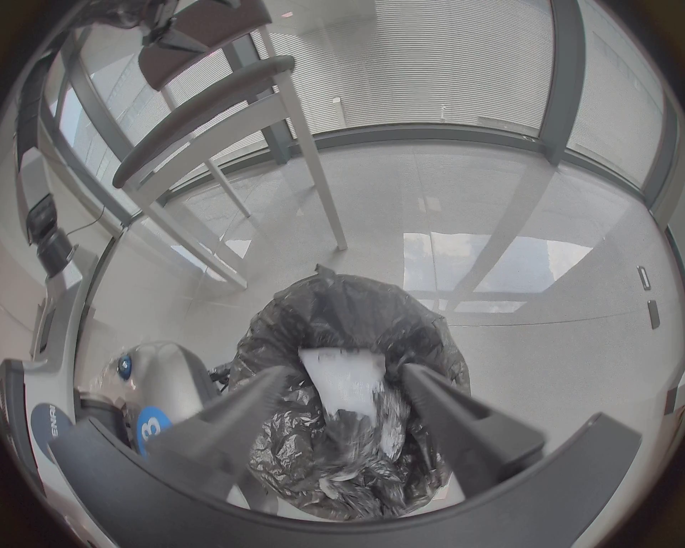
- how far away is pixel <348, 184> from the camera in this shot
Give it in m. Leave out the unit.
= 0.665
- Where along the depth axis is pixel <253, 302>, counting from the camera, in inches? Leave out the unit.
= 19.6
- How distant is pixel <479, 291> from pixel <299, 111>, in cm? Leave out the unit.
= 49.9
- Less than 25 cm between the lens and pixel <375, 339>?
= yes
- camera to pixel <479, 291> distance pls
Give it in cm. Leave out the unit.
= 36.5
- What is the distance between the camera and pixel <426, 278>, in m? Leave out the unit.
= 0.415
